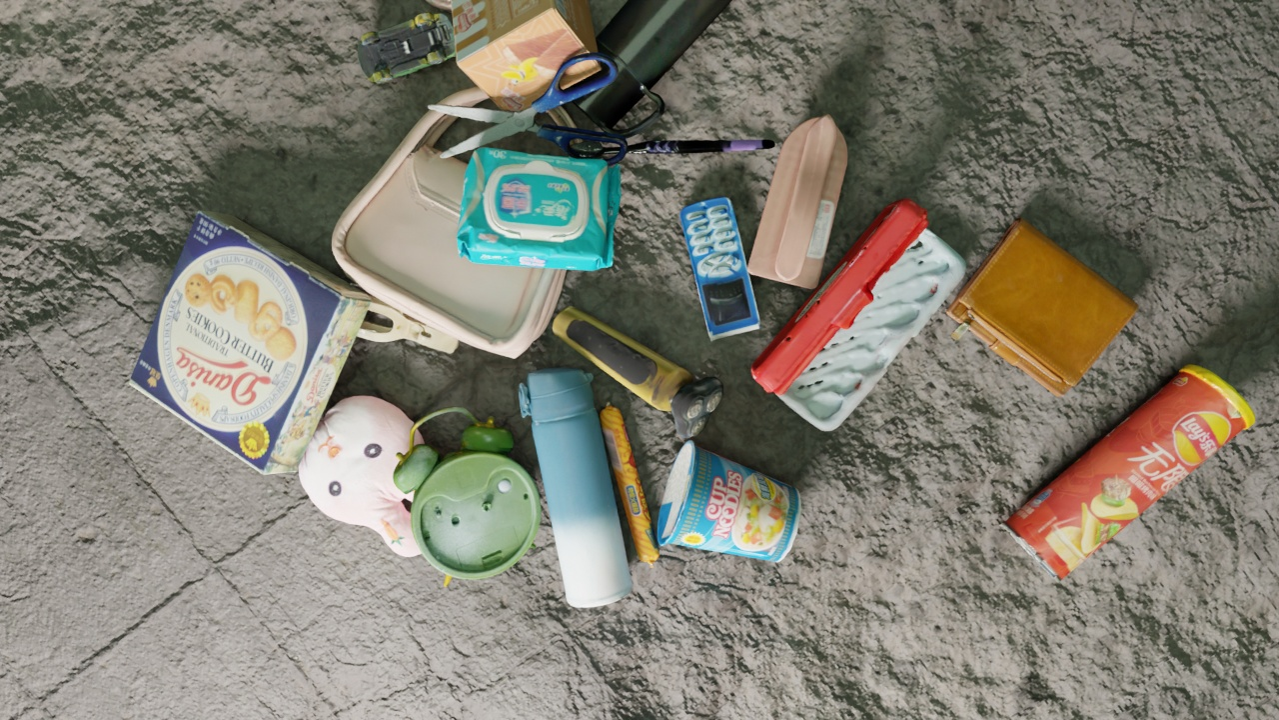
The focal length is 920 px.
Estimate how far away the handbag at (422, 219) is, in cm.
81.8
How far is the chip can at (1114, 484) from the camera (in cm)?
81.0
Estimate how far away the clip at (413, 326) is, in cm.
86.2
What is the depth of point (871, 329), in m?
0.748
